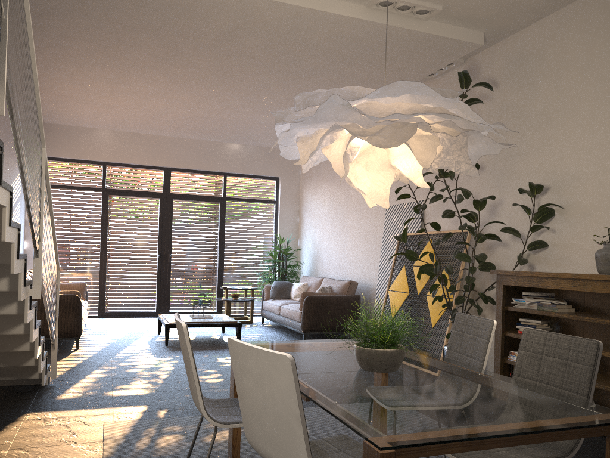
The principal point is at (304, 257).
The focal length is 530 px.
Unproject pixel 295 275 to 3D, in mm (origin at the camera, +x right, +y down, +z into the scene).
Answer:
(-207, 373, 11101)

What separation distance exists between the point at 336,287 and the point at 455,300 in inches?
126

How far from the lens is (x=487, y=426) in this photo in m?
1.62

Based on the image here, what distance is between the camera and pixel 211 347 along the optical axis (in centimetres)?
699

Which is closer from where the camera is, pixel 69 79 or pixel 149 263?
pixel 69 79

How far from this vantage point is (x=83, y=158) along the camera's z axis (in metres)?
9.63

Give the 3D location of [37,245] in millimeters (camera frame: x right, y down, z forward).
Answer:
(-1699, -80, 3355)

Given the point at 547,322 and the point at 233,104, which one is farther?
the point at 233,104

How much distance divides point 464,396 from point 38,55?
608 cm

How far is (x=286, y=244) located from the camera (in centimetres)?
1103

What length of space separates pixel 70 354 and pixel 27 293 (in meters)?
3.19

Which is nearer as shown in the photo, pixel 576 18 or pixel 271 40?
pixel 576 18

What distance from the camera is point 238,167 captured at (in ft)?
34.9

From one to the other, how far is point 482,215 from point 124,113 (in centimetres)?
575

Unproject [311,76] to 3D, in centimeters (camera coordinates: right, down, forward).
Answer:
(8, -219, 636)

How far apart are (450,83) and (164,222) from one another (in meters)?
6.13

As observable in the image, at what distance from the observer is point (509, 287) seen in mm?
4859

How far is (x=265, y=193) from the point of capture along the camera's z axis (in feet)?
36.2

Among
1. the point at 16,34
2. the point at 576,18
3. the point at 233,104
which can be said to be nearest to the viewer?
the point at 16,34

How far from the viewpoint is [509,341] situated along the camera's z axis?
4.86 meters

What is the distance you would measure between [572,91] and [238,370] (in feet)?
13.7

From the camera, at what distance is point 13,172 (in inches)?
315

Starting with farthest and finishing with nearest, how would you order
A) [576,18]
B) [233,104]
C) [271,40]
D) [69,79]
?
[233,104] > [69,79] > [271,40] > [576,18]
